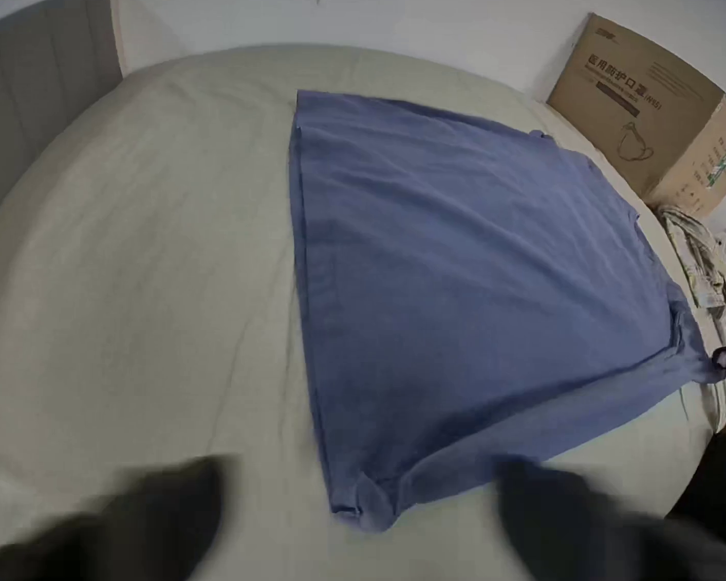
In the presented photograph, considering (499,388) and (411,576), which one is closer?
(411,576)

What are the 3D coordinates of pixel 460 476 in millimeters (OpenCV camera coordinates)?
(58, 106, 140)

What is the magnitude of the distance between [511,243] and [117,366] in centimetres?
33.8

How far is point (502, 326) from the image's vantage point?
0.205 m

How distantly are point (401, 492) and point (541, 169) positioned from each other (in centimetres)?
49.1

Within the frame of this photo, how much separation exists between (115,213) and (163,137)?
0.151m

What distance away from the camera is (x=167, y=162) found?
260 mm

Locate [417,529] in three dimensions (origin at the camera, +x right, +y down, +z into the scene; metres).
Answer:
(0.031, 0.131, 0.123)

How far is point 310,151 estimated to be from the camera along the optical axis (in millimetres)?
281

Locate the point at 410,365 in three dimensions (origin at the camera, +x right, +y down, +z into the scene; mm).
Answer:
(30, 46, 176)

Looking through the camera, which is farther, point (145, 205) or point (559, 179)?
point (559, 179)

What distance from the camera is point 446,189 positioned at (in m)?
0.292

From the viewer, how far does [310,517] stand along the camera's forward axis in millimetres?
117

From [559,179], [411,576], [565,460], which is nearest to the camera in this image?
[411,576]

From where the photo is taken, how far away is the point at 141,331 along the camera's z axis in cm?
15.6

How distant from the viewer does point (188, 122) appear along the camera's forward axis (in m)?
0.317

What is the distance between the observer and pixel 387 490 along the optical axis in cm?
13.3

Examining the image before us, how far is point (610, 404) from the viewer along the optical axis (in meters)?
0.184

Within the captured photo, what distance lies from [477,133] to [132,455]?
0.534 metres

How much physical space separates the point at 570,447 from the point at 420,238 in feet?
0.680

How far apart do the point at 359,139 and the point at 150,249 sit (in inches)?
9.86

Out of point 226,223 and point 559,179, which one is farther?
point 559,179

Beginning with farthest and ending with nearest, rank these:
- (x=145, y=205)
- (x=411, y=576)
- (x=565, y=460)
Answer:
(x=145, y=205) → (x=565, y=460) → (x=411, y=576)
